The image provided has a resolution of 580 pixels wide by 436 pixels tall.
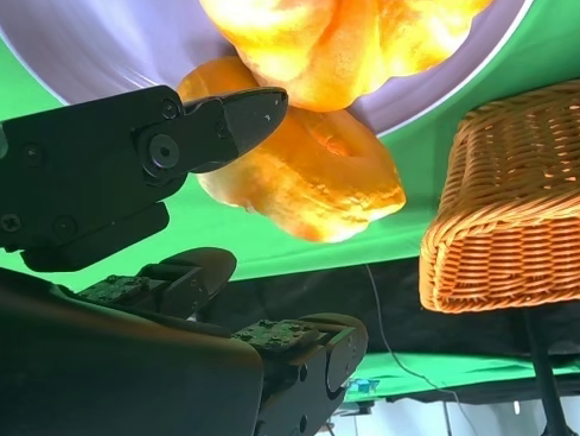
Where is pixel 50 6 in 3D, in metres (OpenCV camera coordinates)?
(-0.092, -0.081, 0.173)

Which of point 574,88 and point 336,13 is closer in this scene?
point 336,13

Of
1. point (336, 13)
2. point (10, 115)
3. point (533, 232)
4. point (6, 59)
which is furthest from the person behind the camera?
point (533, 232)

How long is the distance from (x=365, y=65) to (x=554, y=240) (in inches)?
10.12

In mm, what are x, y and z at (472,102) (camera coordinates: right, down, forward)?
(103, -65, 265)

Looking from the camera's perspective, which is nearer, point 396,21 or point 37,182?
point 37,182

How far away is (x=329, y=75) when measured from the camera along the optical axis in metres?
0.173

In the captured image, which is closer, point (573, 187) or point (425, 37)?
point (425, 37)

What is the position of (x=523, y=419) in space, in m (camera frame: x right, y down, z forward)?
(0.666, 0.576, 1.312)

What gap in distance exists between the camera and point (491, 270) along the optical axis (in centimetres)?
35.9

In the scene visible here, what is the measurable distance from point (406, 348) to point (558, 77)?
600mm

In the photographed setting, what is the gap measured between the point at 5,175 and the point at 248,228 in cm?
29.9

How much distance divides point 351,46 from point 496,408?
1499 millimetres

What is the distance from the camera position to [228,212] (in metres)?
0.355

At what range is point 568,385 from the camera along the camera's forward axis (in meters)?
0.948

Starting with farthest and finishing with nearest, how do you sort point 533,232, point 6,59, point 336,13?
point 533,232
point 6,59
point 336,13

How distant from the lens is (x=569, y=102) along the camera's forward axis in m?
0.250

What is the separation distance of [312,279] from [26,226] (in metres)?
0.754

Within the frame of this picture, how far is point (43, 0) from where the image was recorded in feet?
0.558

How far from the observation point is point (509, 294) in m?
0.358

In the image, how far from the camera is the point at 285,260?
46.0cm

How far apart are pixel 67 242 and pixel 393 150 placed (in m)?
0.236

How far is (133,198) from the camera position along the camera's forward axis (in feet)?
0.367
